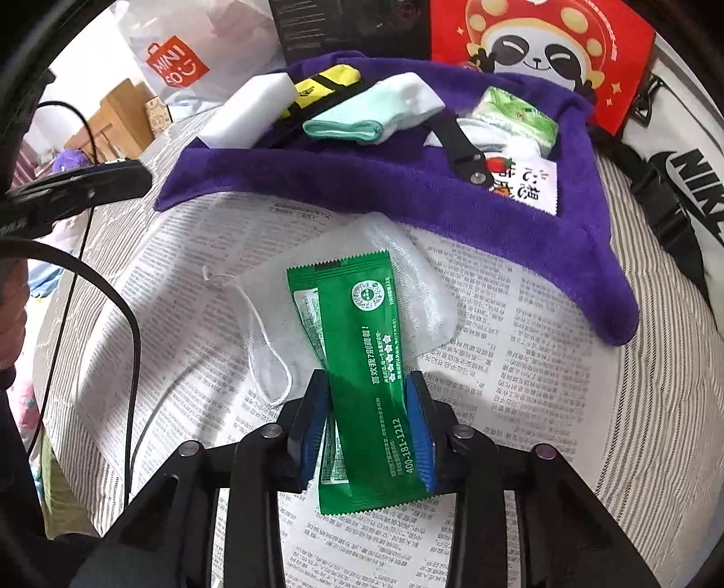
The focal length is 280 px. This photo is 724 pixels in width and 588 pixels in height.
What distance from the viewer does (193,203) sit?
0.654 ft

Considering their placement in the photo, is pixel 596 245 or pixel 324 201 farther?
pixel 324 201

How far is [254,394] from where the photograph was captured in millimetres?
129

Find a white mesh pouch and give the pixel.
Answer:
[407, 281]

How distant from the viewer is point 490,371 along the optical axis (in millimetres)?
121

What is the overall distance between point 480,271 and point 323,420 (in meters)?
0.110

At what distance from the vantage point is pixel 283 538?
0.313 ft

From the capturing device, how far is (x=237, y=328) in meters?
0.145

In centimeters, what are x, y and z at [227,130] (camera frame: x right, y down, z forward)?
(-10.4, -13.1, 15.7)

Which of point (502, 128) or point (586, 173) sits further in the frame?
point (502, 128)

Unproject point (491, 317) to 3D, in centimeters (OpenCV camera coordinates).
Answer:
(6.3, 0.5, 13.1)

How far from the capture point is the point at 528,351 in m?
0.121

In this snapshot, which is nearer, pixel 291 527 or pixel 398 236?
pixel 291 527

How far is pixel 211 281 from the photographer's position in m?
0.160

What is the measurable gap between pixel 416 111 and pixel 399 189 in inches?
3.99

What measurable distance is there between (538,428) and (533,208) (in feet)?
0.352

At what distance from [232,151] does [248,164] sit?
20mm

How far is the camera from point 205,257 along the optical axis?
0.170 meters

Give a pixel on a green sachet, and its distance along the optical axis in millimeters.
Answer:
(362,326), 123 millimeters

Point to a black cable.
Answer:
(136, 343)

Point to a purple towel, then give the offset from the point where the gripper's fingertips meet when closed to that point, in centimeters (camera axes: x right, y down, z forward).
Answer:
(407, 195), offset (2.1, -9.7, 1.1)
